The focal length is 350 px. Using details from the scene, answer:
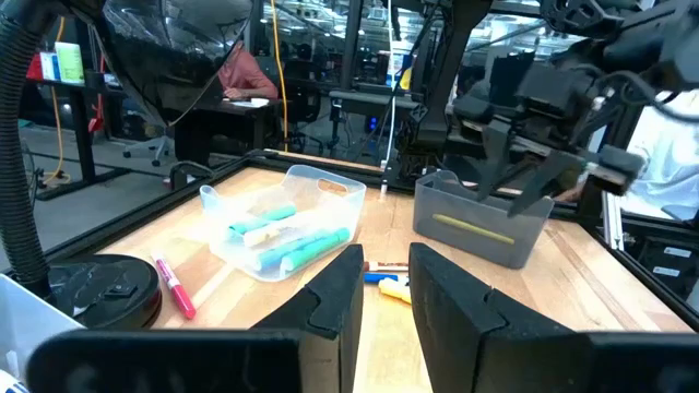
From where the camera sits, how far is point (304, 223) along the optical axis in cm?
43.9

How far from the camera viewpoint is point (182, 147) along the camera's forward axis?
2410 millimetres

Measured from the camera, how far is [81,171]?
103.84 inches

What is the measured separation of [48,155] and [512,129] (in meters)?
3.725

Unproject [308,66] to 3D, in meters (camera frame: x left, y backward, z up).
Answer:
(0.411, -3.308, 1.253)

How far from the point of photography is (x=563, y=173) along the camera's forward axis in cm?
34.6

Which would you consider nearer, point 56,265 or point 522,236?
point 56,265

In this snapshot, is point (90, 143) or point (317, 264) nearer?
point (317, 264)

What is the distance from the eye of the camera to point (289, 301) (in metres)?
0.068

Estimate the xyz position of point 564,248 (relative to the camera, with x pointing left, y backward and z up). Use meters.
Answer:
(-0.358, -0.594, -0.082)

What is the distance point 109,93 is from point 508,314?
8.658ft

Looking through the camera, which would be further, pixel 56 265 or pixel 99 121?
pixel 99 121

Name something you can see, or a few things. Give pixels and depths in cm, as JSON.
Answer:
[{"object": "grey bin", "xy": [481, 223], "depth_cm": 51.0}]

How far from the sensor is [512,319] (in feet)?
0.204

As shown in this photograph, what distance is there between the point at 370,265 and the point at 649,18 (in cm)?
39.0

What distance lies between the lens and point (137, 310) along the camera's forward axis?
30.3 centimetres

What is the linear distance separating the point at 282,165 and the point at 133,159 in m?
3.042

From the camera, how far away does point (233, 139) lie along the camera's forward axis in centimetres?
224.0
